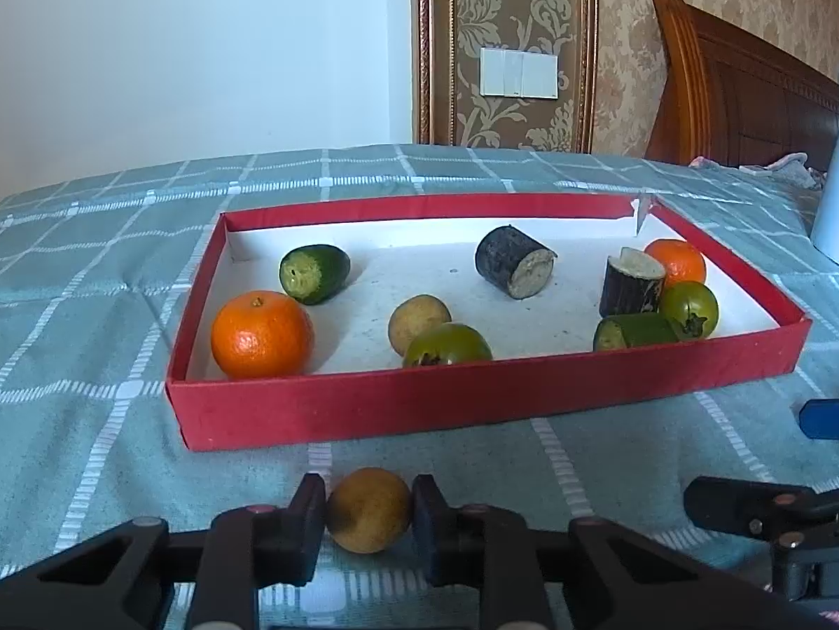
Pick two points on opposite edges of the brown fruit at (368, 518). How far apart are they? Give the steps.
Actual span ≈ 2.5 cm
Endpoints: (366, 555), (372, 467)
Span in pixels = √((372 - 366)² + (555 - 467)²) = 88 px
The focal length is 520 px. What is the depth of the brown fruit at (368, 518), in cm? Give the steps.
Distance from the camera = focal length × actual span / span in pixels = 520 × 2.5 / 88 = 14.8 cm
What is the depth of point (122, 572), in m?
0.073
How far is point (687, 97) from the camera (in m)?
0.884
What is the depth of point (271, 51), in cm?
74.9
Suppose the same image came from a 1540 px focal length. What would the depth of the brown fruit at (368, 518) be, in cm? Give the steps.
Distance from the camera = focal length × actual span / span in pixels = 1540 × 2.5 / 88 = 43.8 cm
